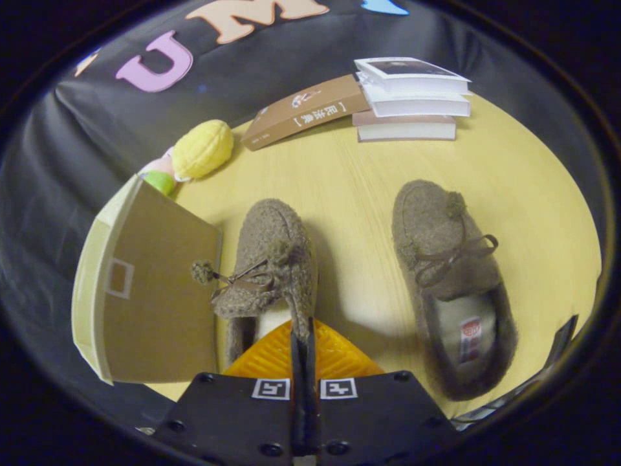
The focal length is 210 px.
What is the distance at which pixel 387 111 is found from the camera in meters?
0.256

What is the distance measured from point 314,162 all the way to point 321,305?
9.43 inches

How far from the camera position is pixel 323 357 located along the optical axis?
0.094 m

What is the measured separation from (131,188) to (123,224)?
0.178ft

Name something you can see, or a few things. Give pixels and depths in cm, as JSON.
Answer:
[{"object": "storage box", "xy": [158, 291], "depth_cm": 17.8}, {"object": "brown book", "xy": [307, 110], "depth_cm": 30.5}, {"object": "yellow plush toy", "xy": [202, 148], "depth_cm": 36.1}, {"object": "table", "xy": [352, 175], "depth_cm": 27.7}]

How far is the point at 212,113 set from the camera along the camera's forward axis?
22.65 inches

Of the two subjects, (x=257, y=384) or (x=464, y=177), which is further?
(x=464, y=177)

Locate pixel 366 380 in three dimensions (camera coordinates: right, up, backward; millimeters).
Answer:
(23, -68, -63)

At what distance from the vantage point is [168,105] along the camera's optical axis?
0.495m

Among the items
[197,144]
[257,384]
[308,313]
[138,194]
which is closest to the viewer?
[257,384]

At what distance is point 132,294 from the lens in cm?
14.4

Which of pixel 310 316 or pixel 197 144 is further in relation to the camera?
pixel 197 144

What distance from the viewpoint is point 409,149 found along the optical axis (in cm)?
26.2

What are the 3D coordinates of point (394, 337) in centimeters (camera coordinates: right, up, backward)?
(8.1, -11.2, -16.7)

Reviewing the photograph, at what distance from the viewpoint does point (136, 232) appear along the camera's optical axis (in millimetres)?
171

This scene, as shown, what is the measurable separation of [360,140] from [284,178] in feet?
0.462

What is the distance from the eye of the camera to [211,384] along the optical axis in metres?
0.056

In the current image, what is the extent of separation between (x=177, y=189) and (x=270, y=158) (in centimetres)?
32.3
